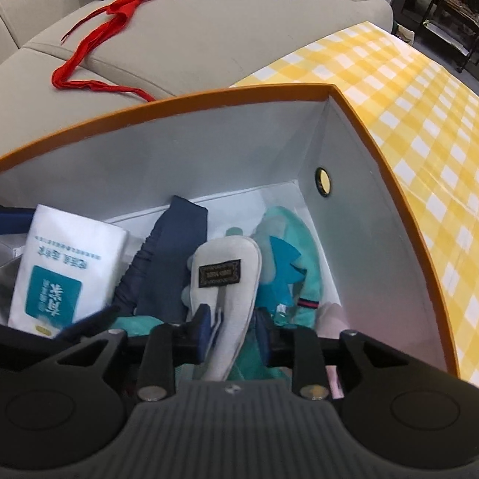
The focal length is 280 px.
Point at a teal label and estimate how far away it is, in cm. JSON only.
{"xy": [62, 273], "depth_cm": 14.2}
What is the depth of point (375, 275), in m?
0.157
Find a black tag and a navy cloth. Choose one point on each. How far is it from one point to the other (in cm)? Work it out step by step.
Black tag: at (227, 280), depth ≈ 16.7 cm
Navy cloth: at (168, 265), depth ≈ 20.2 cm
Difference in the image plane ≈ 4.5 cm
Depth difference = 20.2 - 16.7 = 3.5 cm
Total distance = √(difference in the image plane² + depth difference²) = √(4.5² + 3.5²) = 5.7 cm
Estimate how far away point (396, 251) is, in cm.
13.1
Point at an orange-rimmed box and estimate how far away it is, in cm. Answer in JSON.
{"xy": [150, 107], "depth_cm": 13.2}
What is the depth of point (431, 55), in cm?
115.4
